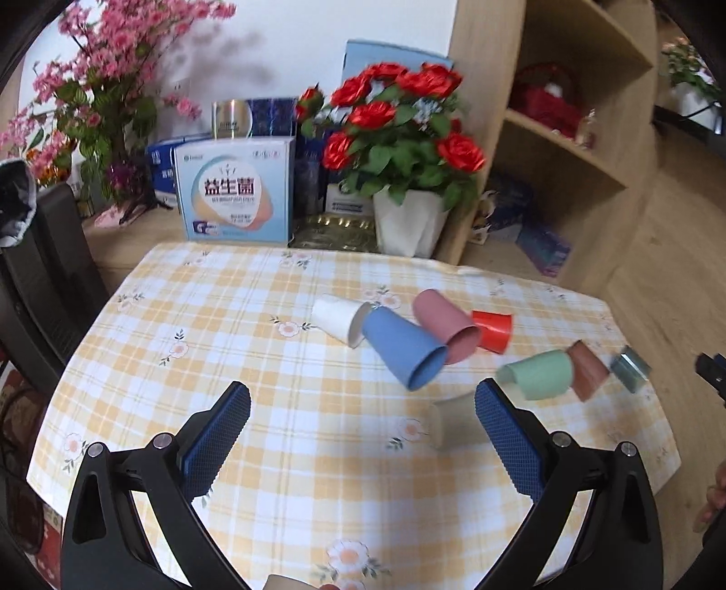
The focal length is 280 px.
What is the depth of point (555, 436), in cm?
6.7
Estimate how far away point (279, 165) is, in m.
0.51
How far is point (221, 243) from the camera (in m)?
0.61
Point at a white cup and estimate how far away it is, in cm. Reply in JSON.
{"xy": [336, 316], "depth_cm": 36.2}
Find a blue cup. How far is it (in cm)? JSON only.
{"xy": [409, 351], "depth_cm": 31.7}
